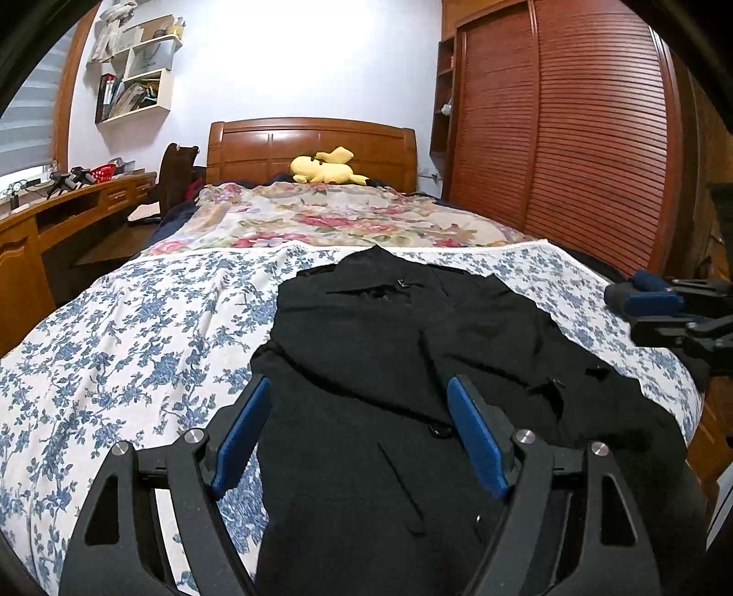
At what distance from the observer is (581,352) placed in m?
0.325

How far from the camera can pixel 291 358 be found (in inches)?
11.36

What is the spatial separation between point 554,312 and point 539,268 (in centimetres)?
24.9

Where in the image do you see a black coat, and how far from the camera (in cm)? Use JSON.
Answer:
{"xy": [412, 348], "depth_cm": 34.2}

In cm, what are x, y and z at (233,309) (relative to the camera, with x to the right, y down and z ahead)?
(-18.5, 0.0, 39.2)

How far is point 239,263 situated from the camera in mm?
550

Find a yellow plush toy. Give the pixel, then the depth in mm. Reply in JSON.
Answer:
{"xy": [325, 167], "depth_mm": 1519}

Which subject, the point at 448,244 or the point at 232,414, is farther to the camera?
the point at 448,244

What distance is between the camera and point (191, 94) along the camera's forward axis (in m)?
1.225

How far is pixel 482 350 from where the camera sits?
33.4 cm

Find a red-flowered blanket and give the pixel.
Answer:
[330, 220]

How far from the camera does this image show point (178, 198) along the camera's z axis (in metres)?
1.090

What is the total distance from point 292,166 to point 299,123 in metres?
0.365

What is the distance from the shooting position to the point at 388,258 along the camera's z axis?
582mm

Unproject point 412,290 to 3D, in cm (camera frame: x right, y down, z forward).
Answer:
(9.2, -3.1, 48.3)

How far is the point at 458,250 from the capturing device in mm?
746

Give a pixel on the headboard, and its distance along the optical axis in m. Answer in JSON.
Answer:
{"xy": [311, 144], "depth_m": 1.579}

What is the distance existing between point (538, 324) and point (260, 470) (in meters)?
0.428

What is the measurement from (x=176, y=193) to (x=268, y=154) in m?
0.716

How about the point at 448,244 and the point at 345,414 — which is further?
the point at 448,244

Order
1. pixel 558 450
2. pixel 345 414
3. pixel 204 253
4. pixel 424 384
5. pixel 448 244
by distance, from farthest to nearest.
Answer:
pixel 448 244 > pixel 204 253 > pixel 424 384 > pixel 345 414 > pixel 558 450
